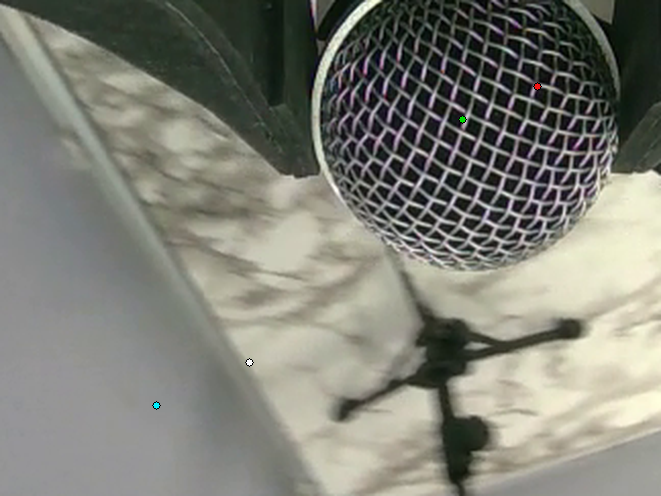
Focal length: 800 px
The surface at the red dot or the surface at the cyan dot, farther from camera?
surface at the cyan dot
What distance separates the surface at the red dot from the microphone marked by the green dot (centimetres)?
1.2
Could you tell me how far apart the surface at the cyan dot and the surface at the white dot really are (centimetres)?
8.0
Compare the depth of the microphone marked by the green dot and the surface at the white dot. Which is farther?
surface at the white dot
